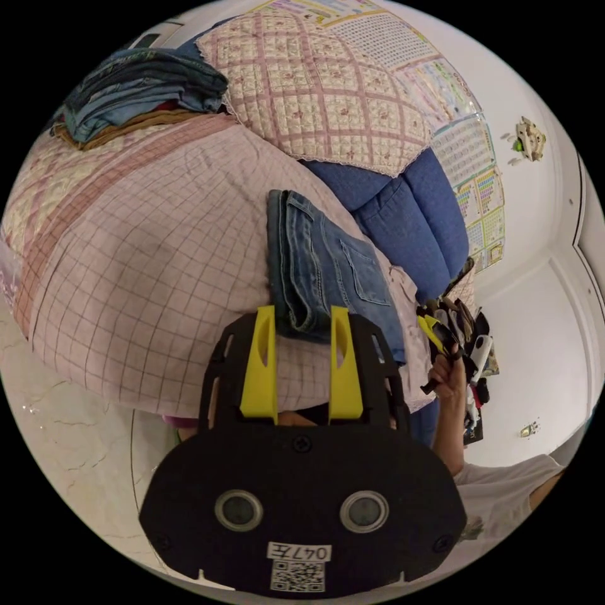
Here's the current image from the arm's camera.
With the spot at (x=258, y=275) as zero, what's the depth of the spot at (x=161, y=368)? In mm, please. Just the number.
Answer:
-129
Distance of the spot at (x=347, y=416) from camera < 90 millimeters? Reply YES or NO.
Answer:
YES
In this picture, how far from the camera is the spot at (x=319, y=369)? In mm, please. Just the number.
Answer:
285
